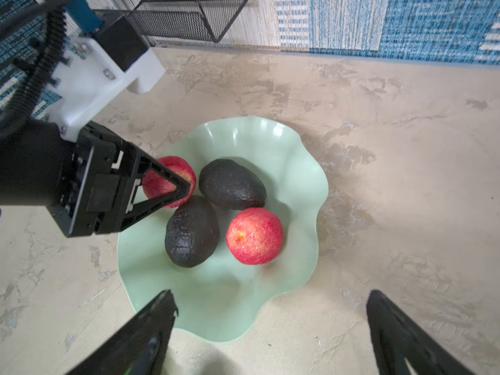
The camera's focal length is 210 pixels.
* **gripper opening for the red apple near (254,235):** 5.8 cm
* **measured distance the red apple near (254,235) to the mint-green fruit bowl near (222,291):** 6.9 cm
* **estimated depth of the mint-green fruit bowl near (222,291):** 22.0 cm
